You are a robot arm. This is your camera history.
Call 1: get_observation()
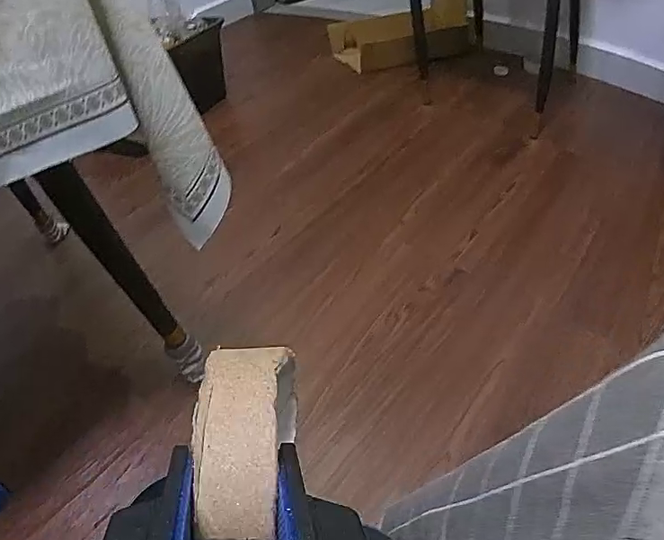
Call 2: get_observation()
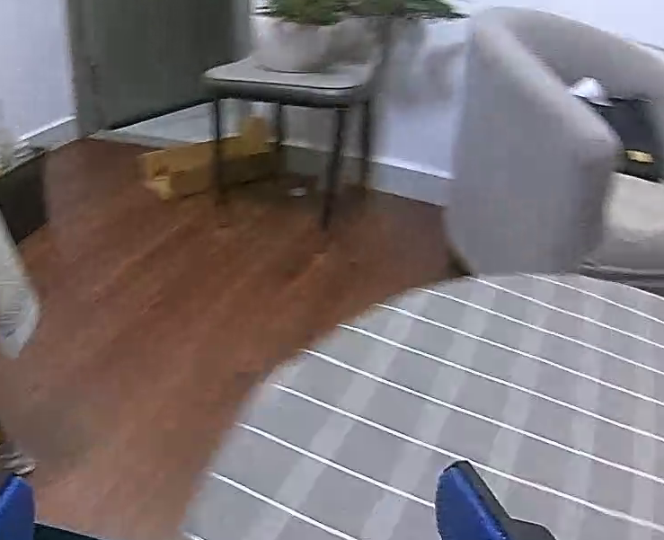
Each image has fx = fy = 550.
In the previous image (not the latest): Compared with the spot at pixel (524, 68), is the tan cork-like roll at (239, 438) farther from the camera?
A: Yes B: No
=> B: No
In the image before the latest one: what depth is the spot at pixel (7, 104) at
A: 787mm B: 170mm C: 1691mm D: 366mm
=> D: 366mm
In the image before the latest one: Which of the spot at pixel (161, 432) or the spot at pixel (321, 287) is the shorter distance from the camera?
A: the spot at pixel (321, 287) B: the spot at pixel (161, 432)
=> B: the spot at pixel (161, 432)
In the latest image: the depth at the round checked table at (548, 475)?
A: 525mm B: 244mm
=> B: 244mm
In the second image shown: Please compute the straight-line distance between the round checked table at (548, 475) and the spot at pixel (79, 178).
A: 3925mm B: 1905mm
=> B: 1905mm
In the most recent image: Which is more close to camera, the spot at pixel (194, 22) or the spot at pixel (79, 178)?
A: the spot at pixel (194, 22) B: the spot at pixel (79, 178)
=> B: the spot at pixel (79, 178)
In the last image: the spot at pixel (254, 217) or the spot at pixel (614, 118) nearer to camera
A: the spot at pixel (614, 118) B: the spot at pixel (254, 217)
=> A: the spot at pixel (614, 118)
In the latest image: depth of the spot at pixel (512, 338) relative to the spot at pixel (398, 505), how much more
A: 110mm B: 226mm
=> A: 110mm
